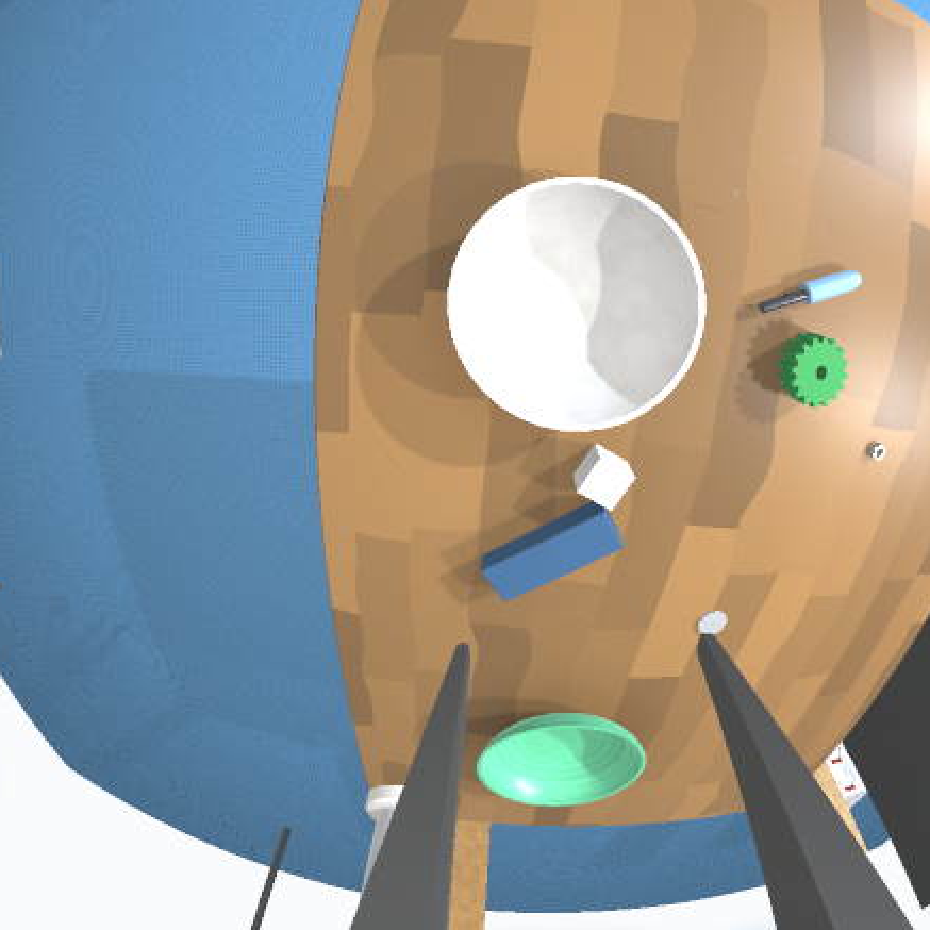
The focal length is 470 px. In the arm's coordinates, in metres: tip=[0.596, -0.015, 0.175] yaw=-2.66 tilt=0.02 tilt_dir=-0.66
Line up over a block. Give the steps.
Block: pixel (552, 552)
Spot straight below the gripper: (558, 458)
Offset right in the picture ≈ -0.004 m
Offset up in the picture ≈ -0.048 m
Picture right, in the arm's axes = (cos(yaw), sin(yaw)) = (cos(-2.66), sin(-2.66)) = (-0.886, -0.463)
Picture up, in the arm's axes = (-sin(yaw), cos(yaw)) = (0.463, -0.886)
Move = offset right × picture right + offset up × picture up = -0.004 × (-0.886, -0.463) + (-0.048) × (0.463, -0.886) = (-0.019, 0.044) m
Goal = tip + move = (0.596, -0.015) + (-0.019, 0.044) = (0.577, 0.029) m
Length of the move = √((-0.019)² + 0.044²) = 0.048 m
Lined up before moving (within 0.02 m)? 0.048 ≥ 0.02, so no
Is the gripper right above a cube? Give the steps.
Cube: pixel (603, 477)
Spot straight below the gripper: (558, 458)
Offset right in the picture ≈ 0.021 m
Offset up in the picture ≈ -0.002 m
Picture right, in the arm's axes = (cos(yaw), sin(yaw)) = (cos(-2.66), sin(-2.66)) = (-0.886, -0.463)
Picture up, in the arm's axes = (-sin(yaw), cos(yaw)) = (0.463, -0.886)
Move = offset right × picture right + offset up × picture up = 0.021 × (-0.886, -0.463) + (-0.002) × (0.463, -0.886) = (-0.020, -0.008) m
Goal = tip + move = (0.596, -0.015) + (-0.020, -0.008) = (0.576, -0.023) m
Length of the move = √((-0.020)² + (-0.008)²) = 0.022 m
Lined up (within 0.02 m)? 0.022 ≥ 0.02, so no
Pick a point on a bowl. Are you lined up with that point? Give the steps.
Bowl: pixel (575, 303)
Spot straight below the gripper: (558, 458)
Offset right in the picture ≈ 0.008 m
Offset up in the picture ≈ 0.082 m
Picture right, in the arm's axes = (cos(yaw), sin(yaw)) = (cos(-2.66), sin(-2.66)) = (-0.886, -0.463)
Picture up, in the arm's axes = (-sin(yaw), cos(yaw)) = (0.463, -0.886)
Move = offset right × picture right + offset up × picture up = 0.008 × (-0.886, -0.463) + 0.082 × (0.463, -0.886) = (0.031, -0.076) m
Goal = tip + move = (0.596, -0.015) + (0.031, -0.076) = (0.627, -0.091) m
Length of the move = √(0.031² + (-0.076)²) = 0.082 m
Lined up (within 0.02 m)? 0.082 ≥ 0.02, so no
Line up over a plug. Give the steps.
Plug: pixel (816, 290)
Spot straight below the gripper: (558, 458)
Offset right in the picture ≈ 0.135 m
Offset up in the picture ≈ 0.098 m
Picture right, in the arm's axes = (cos(yaw), sin(yaw)) = (cos(-2.66), sin(-2.66)) = (-0.886, -0.463)
Picture up, in the arm's axes = (-sin(yaw), cos(yaw)) = (0.463, -0.886)
Move = offset right × picture right + offset up × picture up = 0.135 × (-0.886, -0.463) + 0.098 × (0.463, -0.886) = (-0.074, -0.149) m
Goal = tip + move = (0.596, -0.015) + (-0.074, -0.149) = (0.522, -0.164) m
Length of the move = √((-0.074)² + (-0.149)²) = 0.166 m
Lined up before moving (within 0.02 m)? 0.166 ≥ 0.02, so no
